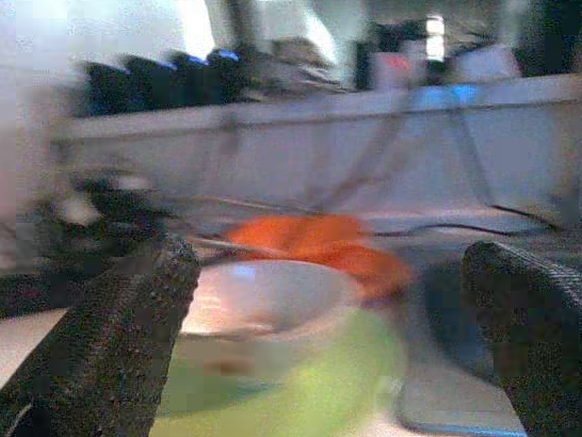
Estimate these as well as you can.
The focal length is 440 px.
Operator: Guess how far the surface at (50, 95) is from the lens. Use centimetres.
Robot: ~82.5 centimeters.
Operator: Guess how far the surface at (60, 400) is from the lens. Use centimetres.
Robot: ~5.6 centimeters.
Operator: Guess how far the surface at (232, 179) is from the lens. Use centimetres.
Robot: ~74.6 centimeters.
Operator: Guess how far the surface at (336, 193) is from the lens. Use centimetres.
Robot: ~69.5 centimeters.
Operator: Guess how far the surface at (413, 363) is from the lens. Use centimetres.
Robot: ~34.3 centimeters.
